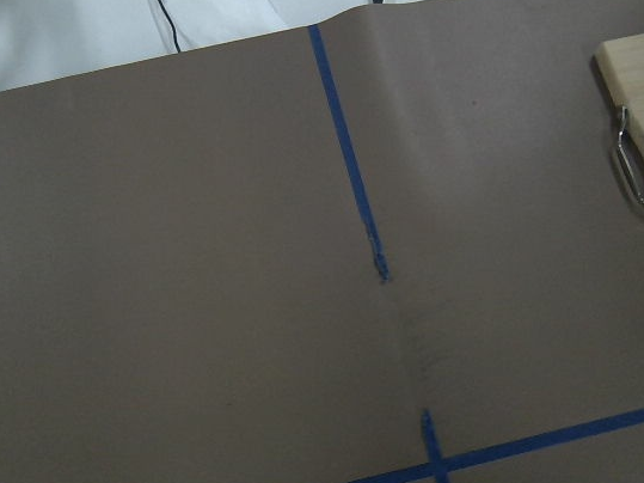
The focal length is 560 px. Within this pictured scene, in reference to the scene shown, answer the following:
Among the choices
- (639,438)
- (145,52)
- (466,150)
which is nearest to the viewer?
(639,438)

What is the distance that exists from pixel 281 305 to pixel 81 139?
0.235 metres

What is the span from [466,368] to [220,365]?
193mm

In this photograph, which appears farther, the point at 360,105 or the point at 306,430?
the point at 360,105

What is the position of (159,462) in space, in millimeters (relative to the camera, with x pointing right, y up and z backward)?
(-123, -167, -417)

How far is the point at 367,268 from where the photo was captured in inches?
17.96

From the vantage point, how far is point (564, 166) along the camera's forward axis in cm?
47.8

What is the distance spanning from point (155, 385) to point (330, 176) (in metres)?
0.223

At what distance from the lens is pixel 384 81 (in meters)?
0.506

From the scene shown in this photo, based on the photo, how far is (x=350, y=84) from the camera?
0.506 meters

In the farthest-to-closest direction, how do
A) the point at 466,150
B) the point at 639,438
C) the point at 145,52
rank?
the point at 145,52
the point at 466,150
the point at 639,438

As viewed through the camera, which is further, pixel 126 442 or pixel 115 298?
pixel 115 298

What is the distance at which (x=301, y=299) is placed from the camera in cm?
45.0

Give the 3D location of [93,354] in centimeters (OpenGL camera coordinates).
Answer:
(-18.2, -9.0, -44.1)

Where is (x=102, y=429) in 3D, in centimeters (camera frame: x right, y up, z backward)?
(-16.9, -14.5, -42.5)

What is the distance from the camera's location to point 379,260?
458mm

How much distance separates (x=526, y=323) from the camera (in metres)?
0.441

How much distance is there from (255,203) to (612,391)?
32.1 centimetres

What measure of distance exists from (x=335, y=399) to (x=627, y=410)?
22.3cm

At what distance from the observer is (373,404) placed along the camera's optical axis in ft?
1.395

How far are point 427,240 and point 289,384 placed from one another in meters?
0.162

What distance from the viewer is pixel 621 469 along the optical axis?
40.8 cm

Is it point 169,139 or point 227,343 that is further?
point 169,139
